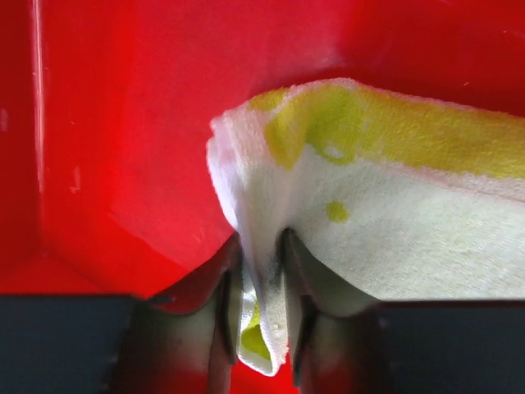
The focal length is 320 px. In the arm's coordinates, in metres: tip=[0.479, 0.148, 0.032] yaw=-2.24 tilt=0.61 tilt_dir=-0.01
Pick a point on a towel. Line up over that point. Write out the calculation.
Towel: pixel (399, 188)
Where the gripper would land: (272, 227)
Gap right in the image ≈ 0.054 m
Gap up in the image ≈ 0.034 m
Image right, in the arm's axes = (cos(yaw), sin(yaw)) = (cos(-2.24), sin(-2.24)) = (-0.620, -0.784)
Image up, in the arm's axes = (-sin(yaw), cos(yaw)) = (0.784, -0.620)
Move = gap right × image right + gap up × image up = 0.054 × (-0.620, -0.784) + 0.034 × (0.784, -0.620) = (-0.007, -0.063) m
Goal = tip + move = (0.479, 0.148) + (-0.007, -0.063) = (0.472, 0.085) m
Length of the move = √((-0.007)² + (-0.063)²) = 0.063 m
Lined up already (within 0.02 m)? 0.063 ≥ 0.02, so no
